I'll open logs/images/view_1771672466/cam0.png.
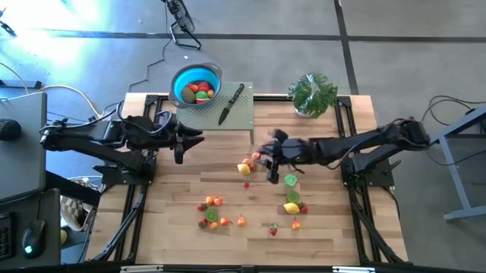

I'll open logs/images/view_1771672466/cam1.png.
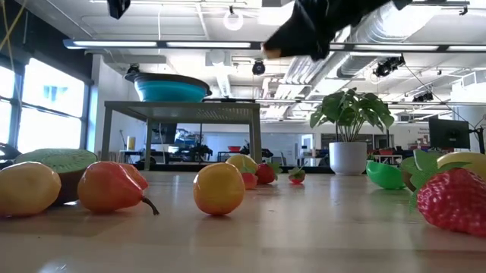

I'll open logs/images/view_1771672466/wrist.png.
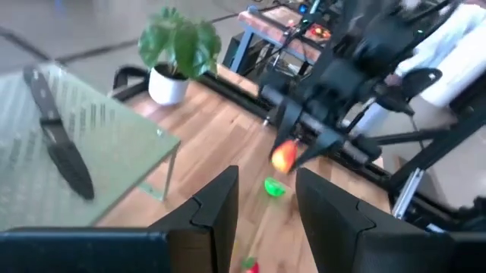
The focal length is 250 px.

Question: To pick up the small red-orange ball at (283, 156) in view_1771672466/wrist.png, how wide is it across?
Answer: 2.9 cm

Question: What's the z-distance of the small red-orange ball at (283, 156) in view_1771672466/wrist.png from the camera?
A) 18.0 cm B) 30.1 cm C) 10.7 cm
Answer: B) 30.1 cm

